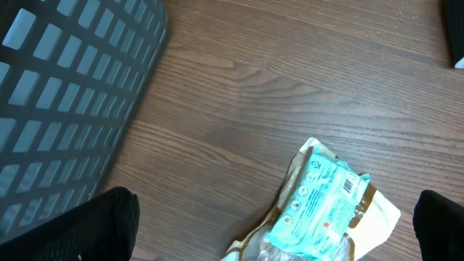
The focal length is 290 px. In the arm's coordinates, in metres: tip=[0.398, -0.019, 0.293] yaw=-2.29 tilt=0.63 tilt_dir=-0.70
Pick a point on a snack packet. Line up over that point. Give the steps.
Snack packet: at (333, 217)
Where the gripper would land: (273, 166)
Gap right in the image: about 0.071 m
Gap up in the image: about -0.056 m
Image right, in the arm's axes = (cos(yaw), sin(yaw)) = (cos(-2.29), sin(-2.29)) = (-0.659, -0.752)
Image up, in the arm's axes = (-sin(yaw), cos(yaw)) = (0.752, -0.659)
Move = gap right * image right + gap up * image up = 0.071 * (-0.659, -0.752) + (-0.056) * (0.752, -0.659) = (-0.089, -0.016) m
New position = tip + move = (0.398, -0.019) + (-0.089, -0.016) = (0.309, -0.035) m
Distance to move = sqrt((-0.089)^2 + (-0.016)^2) = 0.090 m
Already lined up (within 0.02 m)? 0.090 >= 0.02, so no
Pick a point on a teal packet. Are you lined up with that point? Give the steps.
Teal packet: at (311, 225)
Where the gripper would land: (273, 166)
Gap right in the image: about 0.045 m
Gap up in the image: about -0.065 m
Image right, in the arm's axes = (cos(yaw), sin(yaw)) = (cos(-2.29), sin(-2.29)) = (-0.659, -0.752)
Image up, in the arm's axes = (-sin(yaw), cos(yaw)) = (0.752, -0.659)
Move = gap right * image right + gap up * image up = 0.045 * (-0.659, -0.752) + (-0.065) * (0.752, -0.659) = (-0.079, 0.009) m
New position = tip + move = (0.398, -0.019) + (-0.079, 0.009) = (0.319, -0.010) m
Distance to move = sqrt((-0.079)^2 + 0.009^2) = 0.080 m
Lined up (within 0.02 m)? 0.080 >= 0.02, so no
